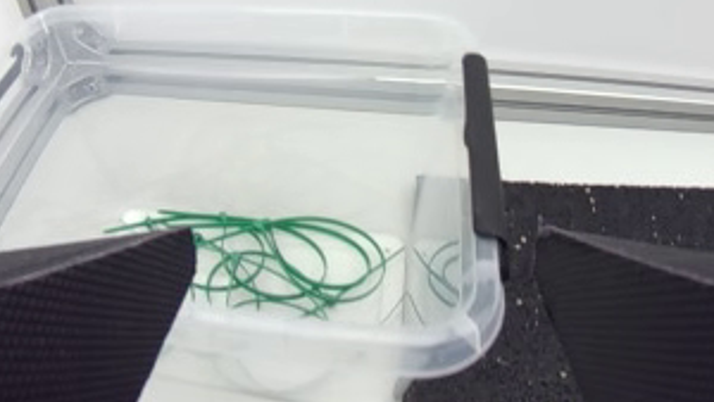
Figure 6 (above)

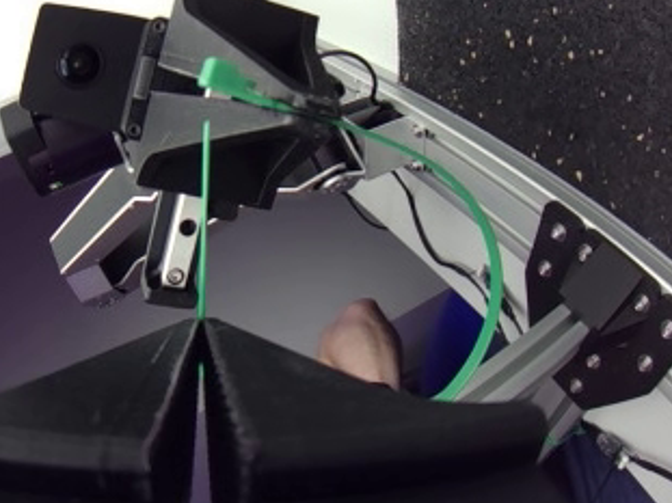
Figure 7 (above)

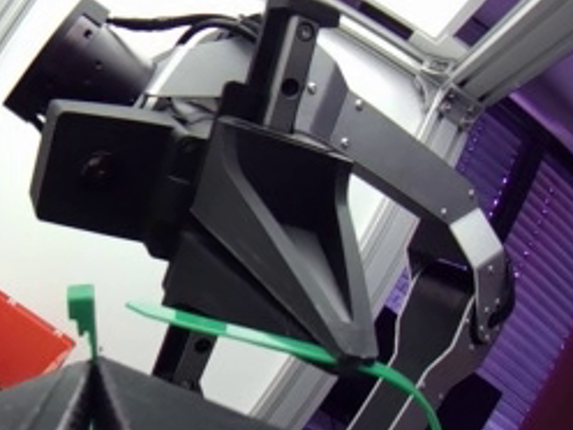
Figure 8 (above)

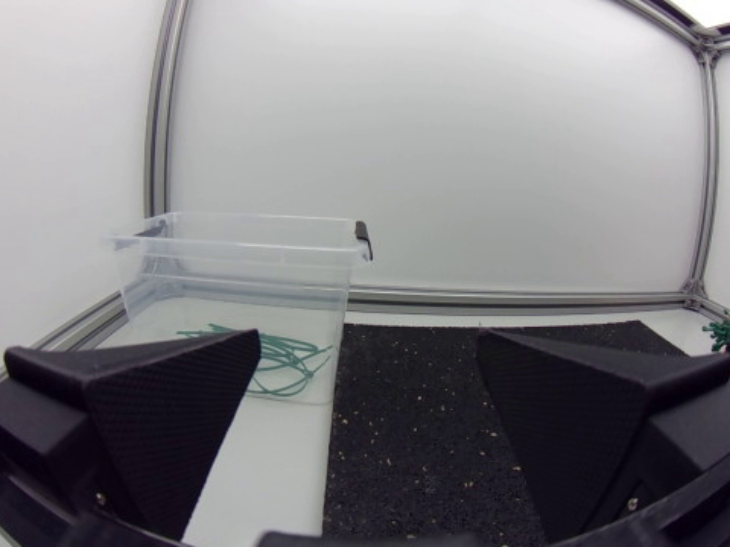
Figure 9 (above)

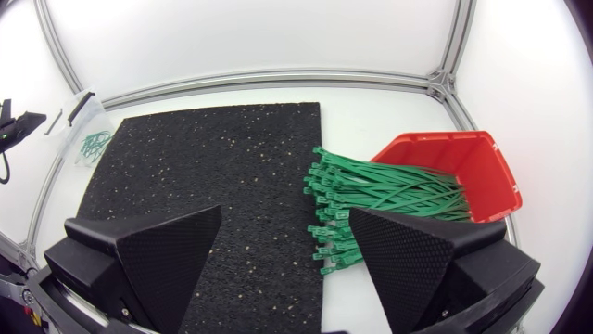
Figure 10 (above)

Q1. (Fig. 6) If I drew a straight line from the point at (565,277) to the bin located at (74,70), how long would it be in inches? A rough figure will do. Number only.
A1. 13

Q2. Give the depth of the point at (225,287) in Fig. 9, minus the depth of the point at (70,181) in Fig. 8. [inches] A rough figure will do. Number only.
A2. 5

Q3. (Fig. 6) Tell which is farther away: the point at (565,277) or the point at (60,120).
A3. point at (60,120)

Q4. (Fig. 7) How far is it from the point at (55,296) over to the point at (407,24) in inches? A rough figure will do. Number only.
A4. 60

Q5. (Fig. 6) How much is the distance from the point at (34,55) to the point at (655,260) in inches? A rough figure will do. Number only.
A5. 14

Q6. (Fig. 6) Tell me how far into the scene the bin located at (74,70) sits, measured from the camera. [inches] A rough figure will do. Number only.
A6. 13

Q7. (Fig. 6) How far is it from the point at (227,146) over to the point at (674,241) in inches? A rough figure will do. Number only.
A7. 14

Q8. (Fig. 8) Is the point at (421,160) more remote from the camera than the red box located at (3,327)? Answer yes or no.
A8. No

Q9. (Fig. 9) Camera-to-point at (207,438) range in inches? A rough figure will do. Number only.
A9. 3

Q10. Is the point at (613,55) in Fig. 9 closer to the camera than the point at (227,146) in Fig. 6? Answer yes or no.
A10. No

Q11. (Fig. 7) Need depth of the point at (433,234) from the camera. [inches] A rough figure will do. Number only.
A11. 24

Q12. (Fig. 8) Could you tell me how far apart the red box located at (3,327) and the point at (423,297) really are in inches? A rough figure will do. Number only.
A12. 22

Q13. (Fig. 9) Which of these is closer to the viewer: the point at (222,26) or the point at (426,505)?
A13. point at (426,505)

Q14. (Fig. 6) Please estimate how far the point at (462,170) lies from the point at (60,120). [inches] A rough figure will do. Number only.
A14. 12

